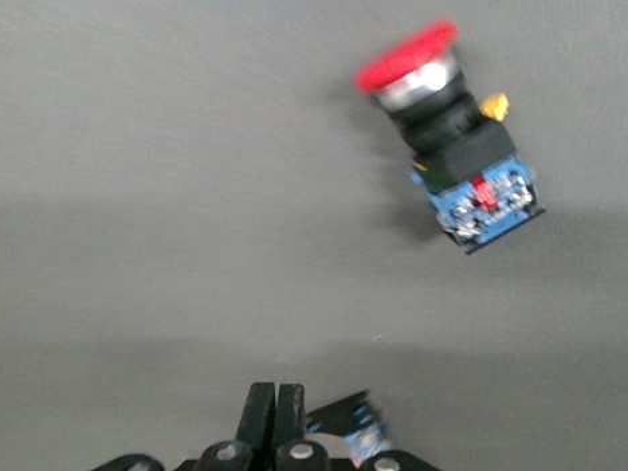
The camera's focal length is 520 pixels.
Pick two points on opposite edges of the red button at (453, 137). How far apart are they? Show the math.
True size: about 4.2 cm
Edges: (414, 161), (509, 105)
Size in the image = sqrt((509 - 414)^2 + (161 - 105)^2) = 110 px
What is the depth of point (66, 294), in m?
0.229
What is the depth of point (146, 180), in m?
0.213
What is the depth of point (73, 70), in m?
0.202
